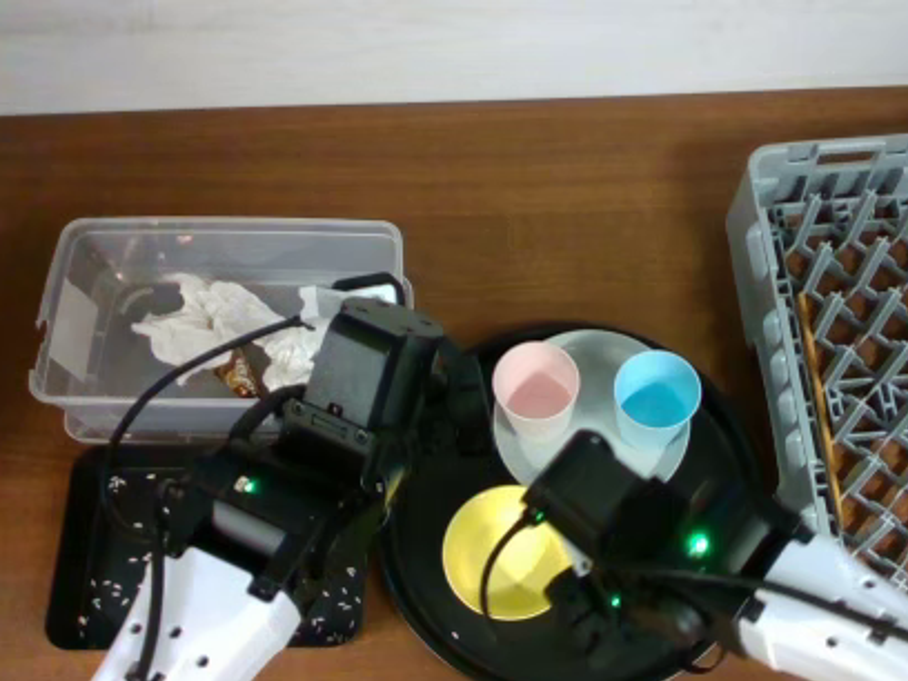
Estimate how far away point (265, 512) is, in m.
0.47
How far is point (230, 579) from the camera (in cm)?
45.4
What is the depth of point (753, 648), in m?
0.52
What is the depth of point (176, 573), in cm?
45.5
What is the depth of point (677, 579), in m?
0.51
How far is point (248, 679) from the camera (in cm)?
47.3
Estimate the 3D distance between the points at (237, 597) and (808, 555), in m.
0.27
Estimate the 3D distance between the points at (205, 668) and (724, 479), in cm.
27.1
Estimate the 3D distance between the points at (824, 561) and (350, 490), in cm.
23.2
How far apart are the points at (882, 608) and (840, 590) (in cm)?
2.1
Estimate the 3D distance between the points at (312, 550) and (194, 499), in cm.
6.0
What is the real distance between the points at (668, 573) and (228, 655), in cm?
21.4
